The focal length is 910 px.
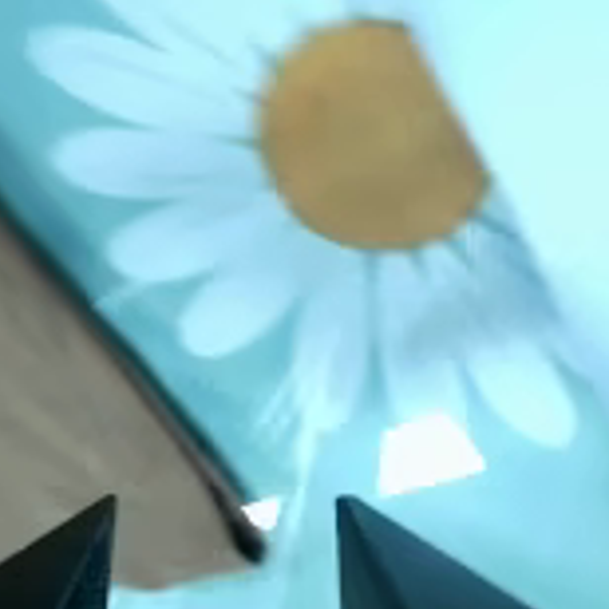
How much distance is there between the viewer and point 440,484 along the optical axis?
20.4cm

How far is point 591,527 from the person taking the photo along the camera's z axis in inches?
7.70

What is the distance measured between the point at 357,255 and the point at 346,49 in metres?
0.040

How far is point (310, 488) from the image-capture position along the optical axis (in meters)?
0.221

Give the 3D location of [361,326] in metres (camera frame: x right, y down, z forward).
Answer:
(0.011, 0.004, 0.185)

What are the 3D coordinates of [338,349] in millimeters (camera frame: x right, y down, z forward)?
(7, 10, 191)

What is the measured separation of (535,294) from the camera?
0.167 meters

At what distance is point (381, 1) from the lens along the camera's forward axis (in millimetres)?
145

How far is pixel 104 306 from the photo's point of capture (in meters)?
0.207

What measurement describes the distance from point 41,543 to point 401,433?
0.081 m

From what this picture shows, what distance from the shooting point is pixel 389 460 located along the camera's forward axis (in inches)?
8.09

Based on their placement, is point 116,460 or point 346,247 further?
point 116,460

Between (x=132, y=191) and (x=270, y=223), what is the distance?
3.1 cm

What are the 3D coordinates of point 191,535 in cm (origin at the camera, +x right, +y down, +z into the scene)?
(-3.1, 6.5, 25.0)

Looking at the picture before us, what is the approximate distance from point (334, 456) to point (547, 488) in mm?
47

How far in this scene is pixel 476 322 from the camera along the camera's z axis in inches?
6.88

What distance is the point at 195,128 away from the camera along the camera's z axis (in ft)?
0.560

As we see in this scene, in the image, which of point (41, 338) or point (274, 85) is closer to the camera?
point (274, 85)

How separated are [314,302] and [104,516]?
60mm

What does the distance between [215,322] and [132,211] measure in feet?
0.100

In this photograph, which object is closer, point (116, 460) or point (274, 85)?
point (274, 85)
